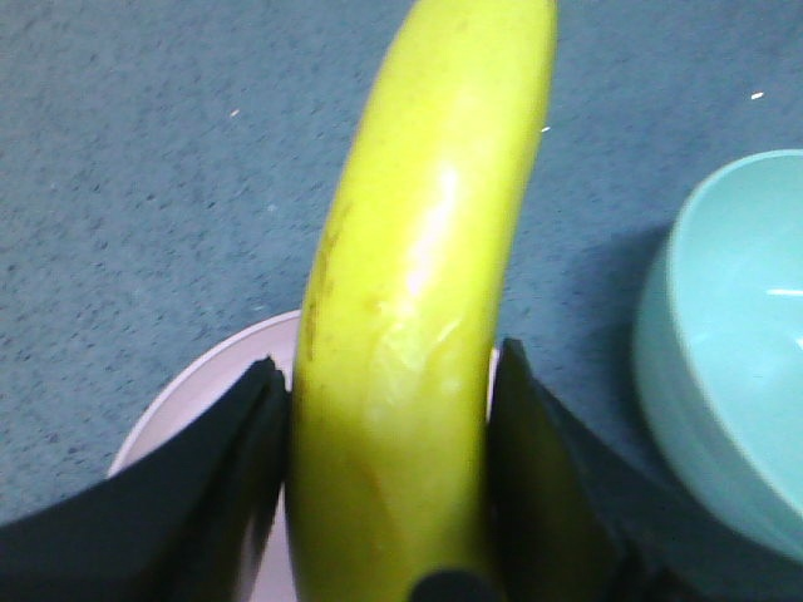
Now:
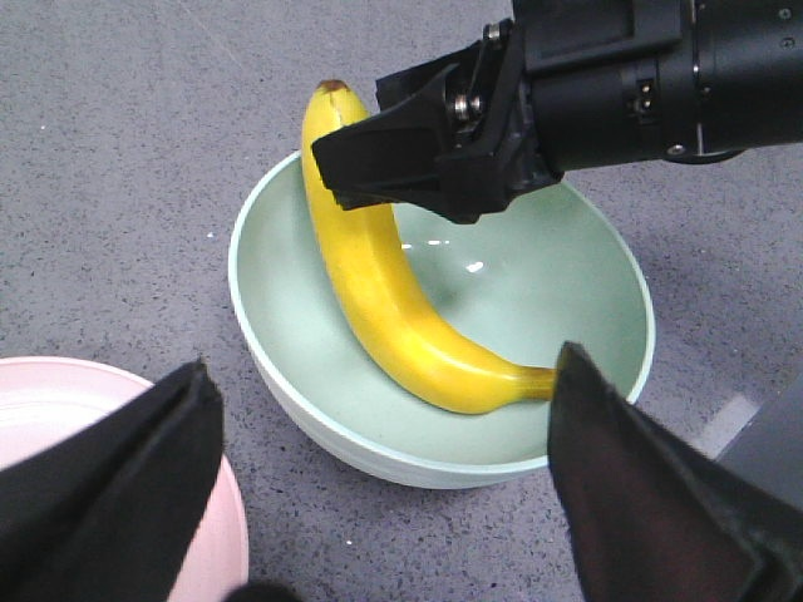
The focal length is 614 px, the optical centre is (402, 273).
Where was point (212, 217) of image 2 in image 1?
[559, 203]
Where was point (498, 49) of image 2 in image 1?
out of view
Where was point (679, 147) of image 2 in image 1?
moved
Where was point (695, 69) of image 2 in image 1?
out of view
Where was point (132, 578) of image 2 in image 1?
on the gripper
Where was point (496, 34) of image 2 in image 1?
out of view
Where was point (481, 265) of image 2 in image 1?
out of view
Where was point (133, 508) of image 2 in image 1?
on the gripper
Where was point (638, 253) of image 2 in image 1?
out of view
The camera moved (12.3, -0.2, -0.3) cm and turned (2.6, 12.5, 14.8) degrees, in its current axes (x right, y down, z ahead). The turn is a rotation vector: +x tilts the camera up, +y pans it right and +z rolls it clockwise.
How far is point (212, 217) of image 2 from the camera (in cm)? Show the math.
In image 1: (559, 203)
Lens distortion: small
With the camera's turn undone = (559, 203) rotated by (-2.6, -12.5, -14.8) degrees = (404, 213)
Disparity in x = 404 - 212 = 192 px
Pixels from centre = 404 - 402 = 2 px
Depth = (focal length · move right - pixels from centre · move ahead) / disparity = (614 · 12.3 - 2 · (-0.3)) / 192 = (7552.2 - (-0.6)) / 192 = 7552.8 / 192 = 39.3 cm
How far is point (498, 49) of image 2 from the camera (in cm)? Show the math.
In image 1: out of view, so can't triangulate
Estimated depth ≈ 22.7 cm
